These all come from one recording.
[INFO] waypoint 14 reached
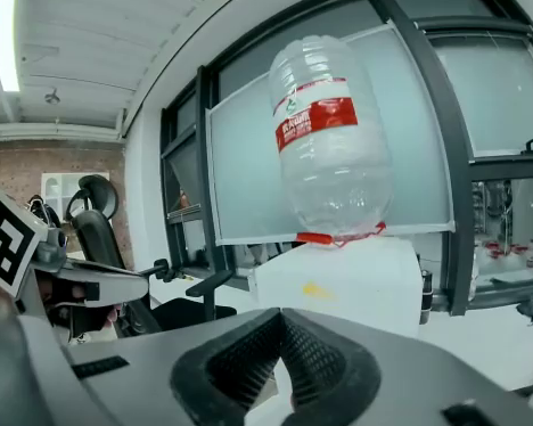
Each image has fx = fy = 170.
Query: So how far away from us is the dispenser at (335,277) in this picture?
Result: 0.222m, roughly.
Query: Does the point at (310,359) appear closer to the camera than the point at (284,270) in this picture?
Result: Yes.
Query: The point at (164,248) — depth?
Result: Looks like 1.915m.
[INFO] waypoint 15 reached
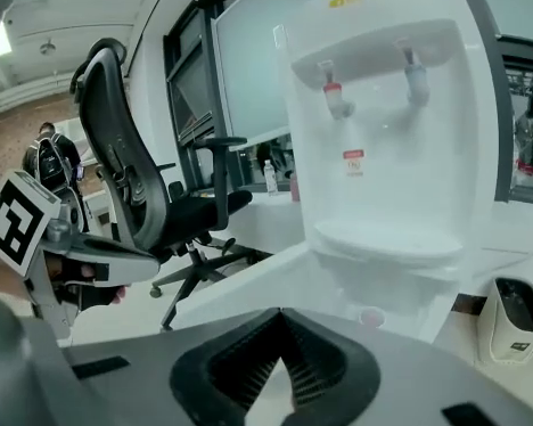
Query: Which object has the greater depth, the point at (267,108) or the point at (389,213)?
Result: The point at (267,108) is the farther one.
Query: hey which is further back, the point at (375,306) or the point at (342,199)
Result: I'd go with the point at (375,306).
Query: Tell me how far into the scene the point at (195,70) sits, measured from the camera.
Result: The point at (195,70) sits about 1.402m away.
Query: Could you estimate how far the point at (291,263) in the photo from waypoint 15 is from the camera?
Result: I'd estimate 0.333m.
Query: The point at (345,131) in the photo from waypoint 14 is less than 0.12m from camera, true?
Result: No.
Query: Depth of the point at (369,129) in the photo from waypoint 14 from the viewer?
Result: About 0.242m.
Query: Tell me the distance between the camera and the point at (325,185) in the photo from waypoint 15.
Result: Close to 0.287m.
